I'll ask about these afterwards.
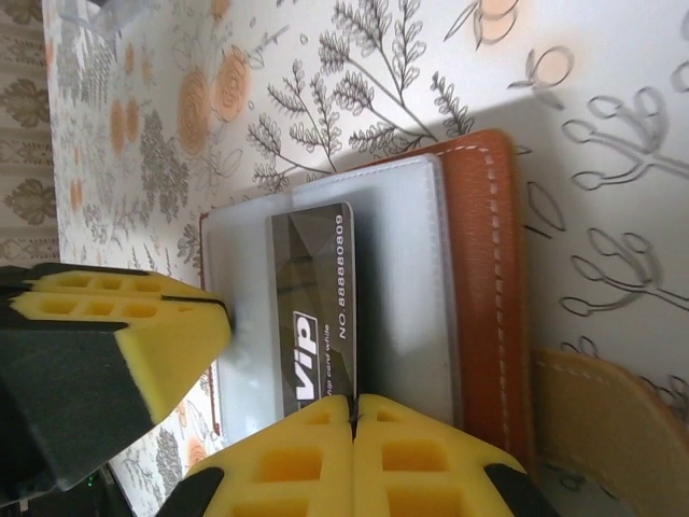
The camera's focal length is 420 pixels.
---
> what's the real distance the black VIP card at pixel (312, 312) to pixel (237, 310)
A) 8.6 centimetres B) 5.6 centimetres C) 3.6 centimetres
B)
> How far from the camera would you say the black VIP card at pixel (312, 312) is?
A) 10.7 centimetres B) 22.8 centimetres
A)
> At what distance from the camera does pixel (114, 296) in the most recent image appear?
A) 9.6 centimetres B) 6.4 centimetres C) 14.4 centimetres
C)
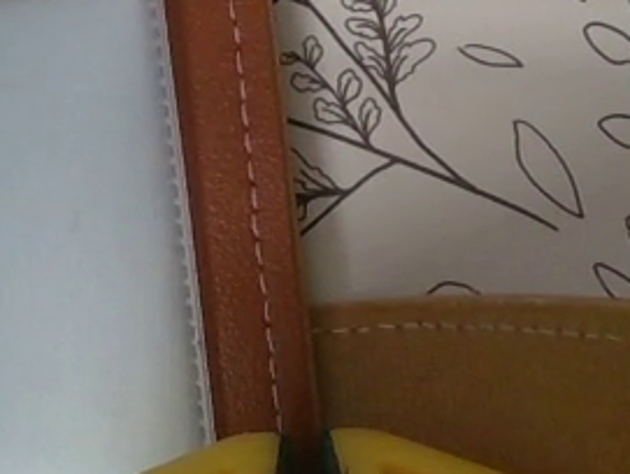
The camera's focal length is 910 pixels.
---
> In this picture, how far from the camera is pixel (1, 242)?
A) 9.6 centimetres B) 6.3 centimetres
A)
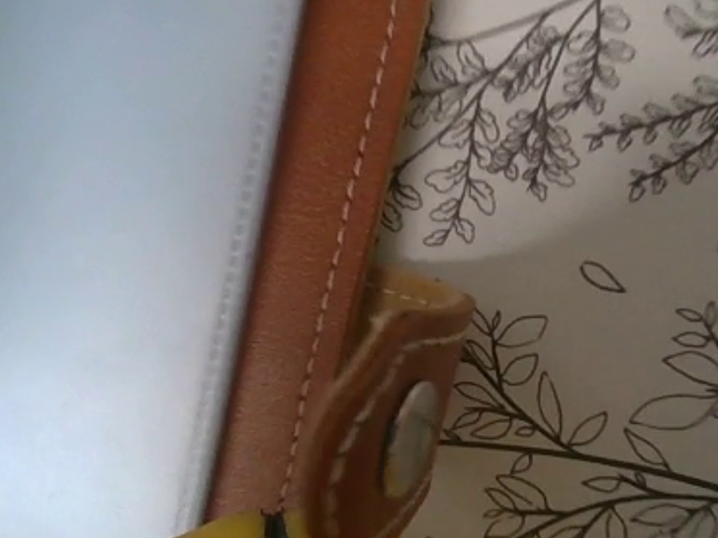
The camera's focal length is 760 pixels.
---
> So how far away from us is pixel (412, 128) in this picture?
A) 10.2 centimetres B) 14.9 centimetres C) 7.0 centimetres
A)
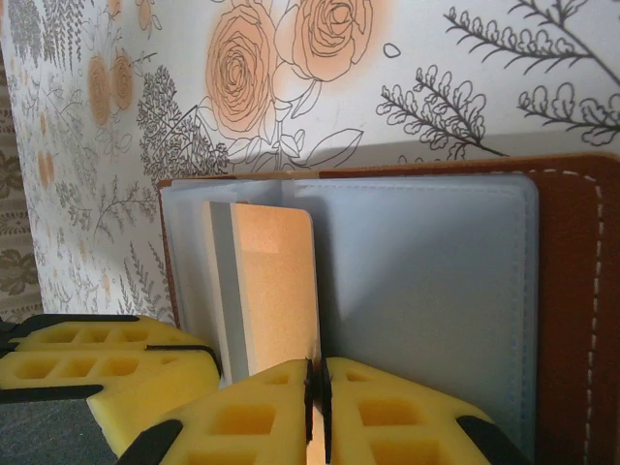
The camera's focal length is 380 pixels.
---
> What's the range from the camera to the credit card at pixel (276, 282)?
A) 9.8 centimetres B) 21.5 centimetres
A)
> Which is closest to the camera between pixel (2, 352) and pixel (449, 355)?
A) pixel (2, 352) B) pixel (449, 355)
B)
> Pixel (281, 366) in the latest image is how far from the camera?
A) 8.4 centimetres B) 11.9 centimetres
A)
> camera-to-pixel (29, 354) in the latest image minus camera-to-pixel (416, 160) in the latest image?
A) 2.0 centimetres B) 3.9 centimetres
B)
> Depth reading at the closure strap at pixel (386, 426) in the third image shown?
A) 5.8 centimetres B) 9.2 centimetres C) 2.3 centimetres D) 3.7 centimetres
B)
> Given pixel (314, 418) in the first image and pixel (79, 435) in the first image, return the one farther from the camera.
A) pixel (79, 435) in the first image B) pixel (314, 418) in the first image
A)
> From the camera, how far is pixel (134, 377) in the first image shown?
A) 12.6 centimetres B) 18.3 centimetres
A)
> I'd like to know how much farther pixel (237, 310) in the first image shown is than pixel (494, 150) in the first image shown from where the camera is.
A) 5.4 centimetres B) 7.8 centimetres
B)
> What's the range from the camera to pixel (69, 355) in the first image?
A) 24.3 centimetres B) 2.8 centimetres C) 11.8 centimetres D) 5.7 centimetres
C)
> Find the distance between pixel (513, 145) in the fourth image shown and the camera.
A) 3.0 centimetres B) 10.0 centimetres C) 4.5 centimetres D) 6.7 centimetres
D)
